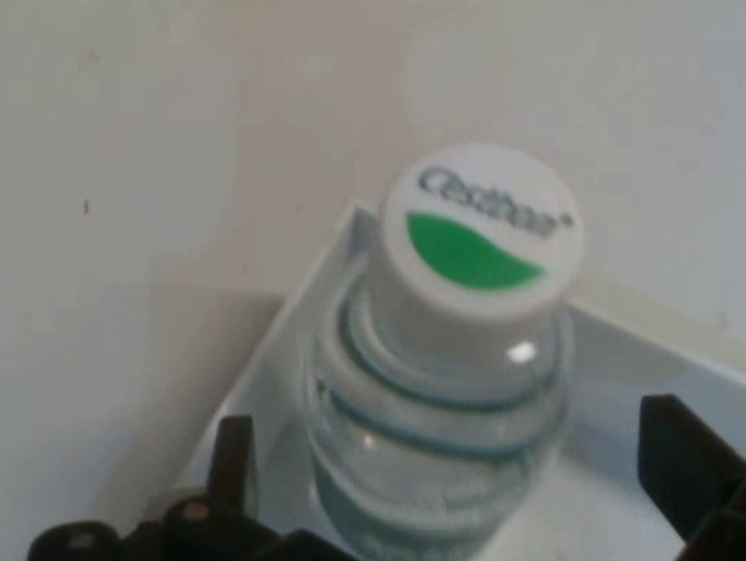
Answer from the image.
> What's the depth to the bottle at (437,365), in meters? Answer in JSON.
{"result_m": 0.169}
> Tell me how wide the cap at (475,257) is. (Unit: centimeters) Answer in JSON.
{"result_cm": 3.6}
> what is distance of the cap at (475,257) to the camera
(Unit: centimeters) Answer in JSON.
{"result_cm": 15.0}
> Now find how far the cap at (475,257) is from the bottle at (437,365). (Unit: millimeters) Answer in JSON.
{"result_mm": 28}
